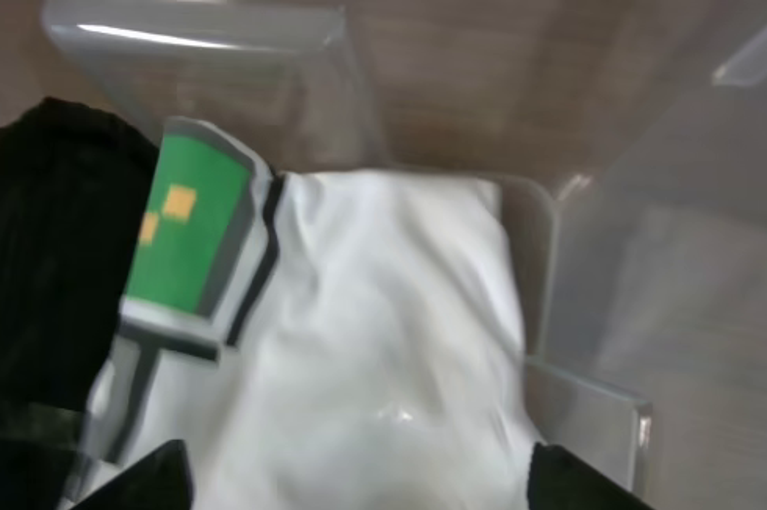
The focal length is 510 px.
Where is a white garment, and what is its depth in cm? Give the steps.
Position in the image: (351, 423)
Opposite edges: (158, 366), (520, 366)
Span in pixels = 520 - 158 = 362 px
Physical span ≈ 11.1 cm
Distance from the camera = focal length * physical span / span in pixels = 510 * 11.1 / 362 = 15.6 cm
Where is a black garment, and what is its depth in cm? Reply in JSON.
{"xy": [10, 241], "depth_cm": 16.8}
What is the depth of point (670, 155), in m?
0.211
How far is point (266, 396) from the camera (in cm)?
15.8
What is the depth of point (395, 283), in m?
0.163
